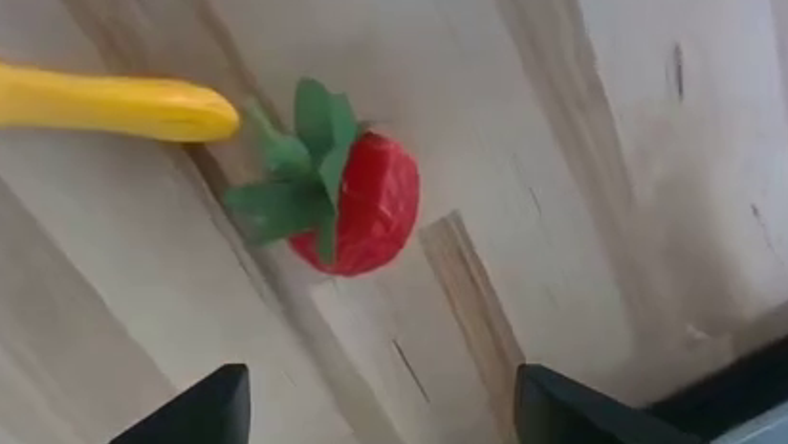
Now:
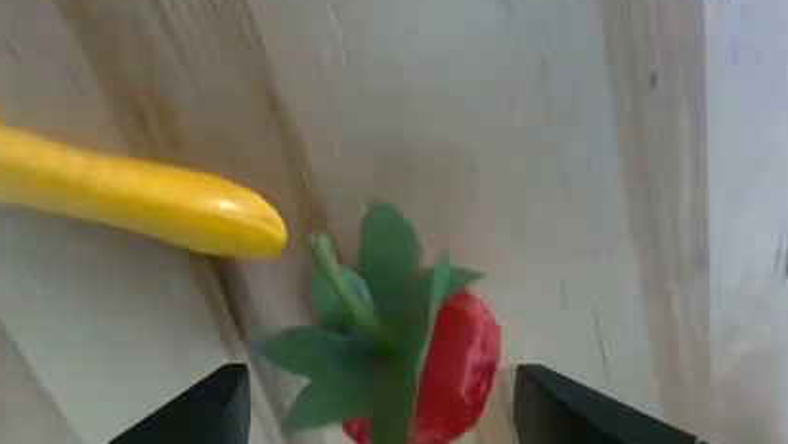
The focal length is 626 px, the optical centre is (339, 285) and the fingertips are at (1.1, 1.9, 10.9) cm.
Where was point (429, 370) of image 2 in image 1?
[346, 190]
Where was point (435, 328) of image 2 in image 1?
[348, 159]
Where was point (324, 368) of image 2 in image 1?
[275, 208]
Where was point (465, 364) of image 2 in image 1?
[382, 187]
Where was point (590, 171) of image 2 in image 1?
[479, 30]
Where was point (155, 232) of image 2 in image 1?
[140, 131]
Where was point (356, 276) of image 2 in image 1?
[294, 138]
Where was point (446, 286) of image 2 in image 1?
[355, 128]
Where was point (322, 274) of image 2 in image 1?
[265, 140]
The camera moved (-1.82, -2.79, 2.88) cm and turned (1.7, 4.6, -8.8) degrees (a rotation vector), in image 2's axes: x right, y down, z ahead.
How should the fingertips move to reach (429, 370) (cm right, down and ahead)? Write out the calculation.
Same point in image 1: (346, 190)
Lens distortion: small
With the camera's turn undone = (346, 190) rotated by (-1.7, -4.6, 8.8) degrees = (309, 207)
Disparity in y = 207 − 370 = -163 px
Pixels from centre = 207 − 285 = -78 px
Depth = (focal length × move down − pixels from centre × move ahead) ÷ disparity = (626 × (-2.79) − (-78) × 2.88) ÷ (-163) = (-1746.54 − (-224.64)) ÷ (-163) = -1521.9 ÷ (-163) = 9.3 cm
Right of the camera = (x − centre x) × depth ÷ focal length = (429 − 339) × 9.3 ÷ 626 = 1.3 cm
Down from the camera = (y − centre y) × depth ÷ focal length = (370 − 285) × 9.3 ÷ 626 = 1.3 cm
Offset = (right, down, depth) − fingertips = (1.3, 1.3, 9.3) − (1.1, 1.9, 10.9) = (0.2, -0.6, -1.6) cm
Is that point where the fingertips would close? maybe
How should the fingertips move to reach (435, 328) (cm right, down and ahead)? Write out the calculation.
Same point in image 1: (348, 159)
Lens distortion: small
With the camera's turn undone = (348, 159) rotated by (-1.7, -4.6, 8.8) degrees = (316, 177)
Disparity in y = 177 − 328 = -151 px
Pixels from centre = 177 − 285 = -108 px
Depth = (focal length × move down − pixels from centre × move ahead) ÷ disparity = (626 × (-2.79) − (-108) × 2.88) ÷ (-151) = (-1746.54 − (-311.04)) ÷ (-151) = -1435.5 ÷ (-151) = 9.5 cm
Right of the camera = (x − centre x) × depth ÷ focal length = (435 − 339) × 9.5 ÷ 626 = 1.5 cm
Down from the camera = (y − centre y) × depth ÷ focal length = (328 − 285) × 9.5 ÷ 626 = 0.7 cm
Offset = (right, down, depth) − fingertips = (1.5, 0.7, 9.5) − (1.1, 1.9, 10.9) = (0.4, -1.2, -1.4) cm
Is that point where the fingertips would close? maybe
